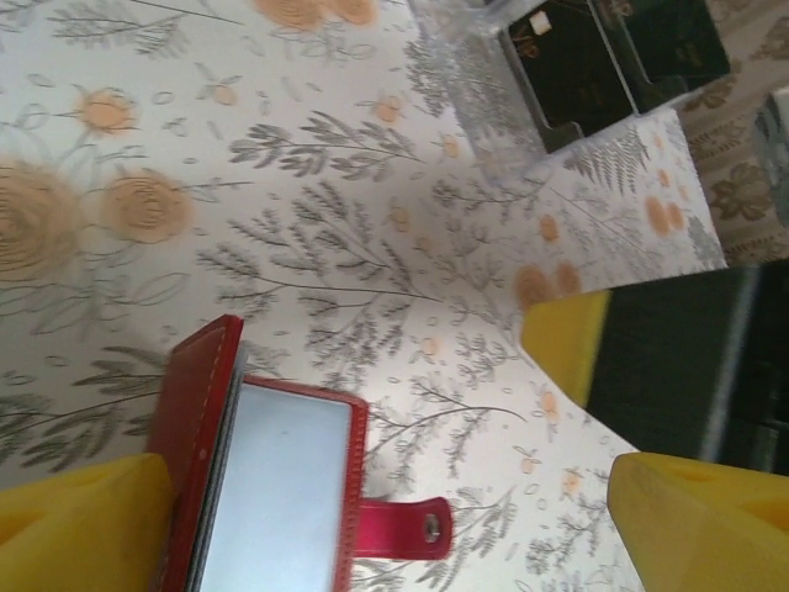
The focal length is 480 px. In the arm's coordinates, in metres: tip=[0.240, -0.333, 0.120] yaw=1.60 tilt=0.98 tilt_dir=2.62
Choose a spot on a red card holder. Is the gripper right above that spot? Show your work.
Red card holder: pixel (376, 529)
Spot straight below the gripper: (242, 469)
Gap right in the image ≈ 0.055 m
Gap up in the image ≈ -0.024 m
Image right, in the arm's axes = (cos(yaw), sin(yaw)) = (cos(1.60), sin(1.60)) = (-0.029, 1.000)
Image up, in the arm's axes = (-sin(yaw), cos(yaw)) = (-1.000, -0.029)
Move = gap right × image right + gap up × image up = 0.055 × (-0.029, 1.000) + (-0.024) × (-1.000, -0.029) = (0.022, 0.056) m
Goal = tip + move = (0.240, -0.333) + (0.022, 0.056) = (0.262, -0.277) m
Distance to move = √(0.022² + 0.056²) = 0.060 m
Lined up (within 0.02 m)? 0.060 ≥ 0.02, so no
